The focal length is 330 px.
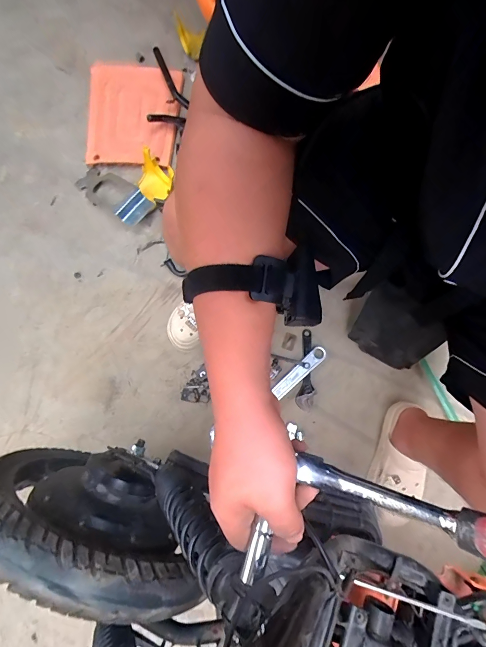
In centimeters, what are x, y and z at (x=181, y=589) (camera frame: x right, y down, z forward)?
(-7.2, 31.5, 38.9)

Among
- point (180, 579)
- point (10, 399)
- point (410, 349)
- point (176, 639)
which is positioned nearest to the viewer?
point (180, 579)

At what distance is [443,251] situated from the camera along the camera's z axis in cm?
29.2

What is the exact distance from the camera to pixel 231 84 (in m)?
0.246

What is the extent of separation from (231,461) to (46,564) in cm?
26.0

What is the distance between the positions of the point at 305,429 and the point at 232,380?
620mm

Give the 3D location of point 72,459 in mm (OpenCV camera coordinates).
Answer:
(-317, 254, 613)

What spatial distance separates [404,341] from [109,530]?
2.075ft

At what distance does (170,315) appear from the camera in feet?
2.793

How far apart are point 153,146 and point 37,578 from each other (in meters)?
1.006

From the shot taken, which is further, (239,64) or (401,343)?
(401,343)

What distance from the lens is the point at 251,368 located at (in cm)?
24.9

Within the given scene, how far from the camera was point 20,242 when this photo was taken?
85.8cm

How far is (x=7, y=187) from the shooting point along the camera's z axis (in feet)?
2.831

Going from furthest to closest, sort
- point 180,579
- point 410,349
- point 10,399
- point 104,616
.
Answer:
point 10,399 > point 410,349 > point 180,579 > point 104,616

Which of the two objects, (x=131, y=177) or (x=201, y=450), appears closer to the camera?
(x=201, y=450)

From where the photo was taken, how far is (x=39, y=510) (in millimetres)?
422

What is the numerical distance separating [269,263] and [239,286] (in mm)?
31

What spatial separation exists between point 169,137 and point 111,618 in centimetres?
109.3

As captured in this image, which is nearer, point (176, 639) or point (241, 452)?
point (241, 452)

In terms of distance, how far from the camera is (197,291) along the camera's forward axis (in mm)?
266

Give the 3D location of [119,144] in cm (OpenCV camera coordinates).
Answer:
(-35.9, -52.0, 95.2)

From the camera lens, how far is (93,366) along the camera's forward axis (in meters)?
0.784
